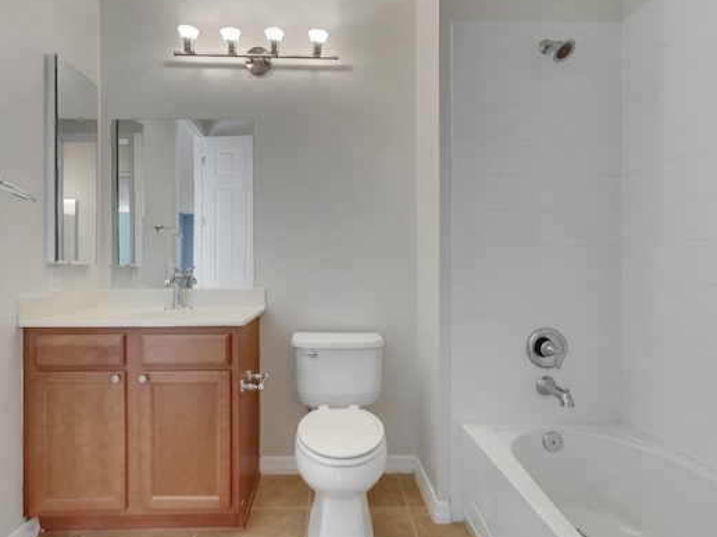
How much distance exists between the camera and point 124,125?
2.31 m

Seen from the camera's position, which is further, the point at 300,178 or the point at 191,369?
the point at 300,178

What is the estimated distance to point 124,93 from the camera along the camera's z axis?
2308mm

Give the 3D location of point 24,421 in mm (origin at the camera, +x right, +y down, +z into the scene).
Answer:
(-1290, 591, 1616)

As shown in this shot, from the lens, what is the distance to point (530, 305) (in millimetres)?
1923

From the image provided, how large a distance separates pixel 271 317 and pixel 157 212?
0.81m

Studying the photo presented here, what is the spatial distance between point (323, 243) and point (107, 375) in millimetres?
1180

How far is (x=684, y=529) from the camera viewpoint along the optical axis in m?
1.46

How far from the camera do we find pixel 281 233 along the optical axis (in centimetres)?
234

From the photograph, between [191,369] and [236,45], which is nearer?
[191,369]

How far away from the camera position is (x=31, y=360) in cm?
163

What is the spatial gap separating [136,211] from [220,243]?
473 millimetres

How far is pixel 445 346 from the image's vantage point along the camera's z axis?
1.88m

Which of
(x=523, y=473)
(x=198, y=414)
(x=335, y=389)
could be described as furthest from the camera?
(x=335, y=389)

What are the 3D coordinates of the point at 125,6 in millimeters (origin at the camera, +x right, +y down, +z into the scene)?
(-1212, -1357, 2319)

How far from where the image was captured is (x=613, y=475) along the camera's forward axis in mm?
1715

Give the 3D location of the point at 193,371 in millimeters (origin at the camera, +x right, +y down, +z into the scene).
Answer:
(-644, 403, 1685)

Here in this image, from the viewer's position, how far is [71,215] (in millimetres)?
1991

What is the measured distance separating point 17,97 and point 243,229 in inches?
41.7

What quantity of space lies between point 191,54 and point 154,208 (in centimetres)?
81

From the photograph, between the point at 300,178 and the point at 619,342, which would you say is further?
the point at 300,178

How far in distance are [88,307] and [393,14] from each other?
218 cm

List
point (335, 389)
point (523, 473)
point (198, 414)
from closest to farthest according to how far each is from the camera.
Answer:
point (523, 473) < point (198, 414) < point (335, 389)
